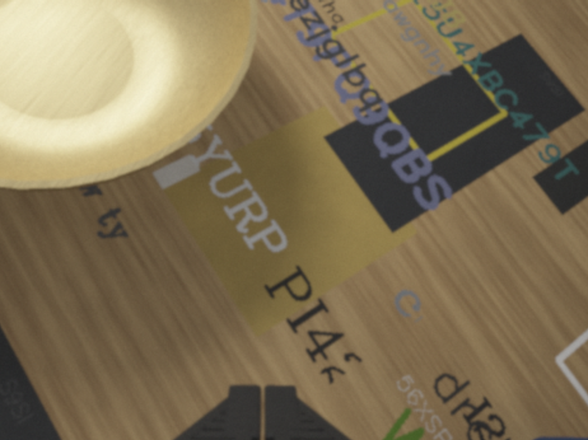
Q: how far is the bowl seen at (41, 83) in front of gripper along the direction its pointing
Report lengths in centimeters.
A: 11.0 cm
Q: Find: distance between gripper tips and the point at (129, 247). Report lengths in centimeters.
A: 10.9 cm
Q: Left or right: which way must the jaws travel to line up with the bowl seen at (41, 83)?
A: left
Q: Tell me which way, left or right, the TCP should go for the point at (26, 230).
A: left
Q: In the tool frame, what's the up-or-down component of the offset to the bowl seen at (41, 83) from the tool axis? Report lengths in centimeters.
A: up by 9.8 cm
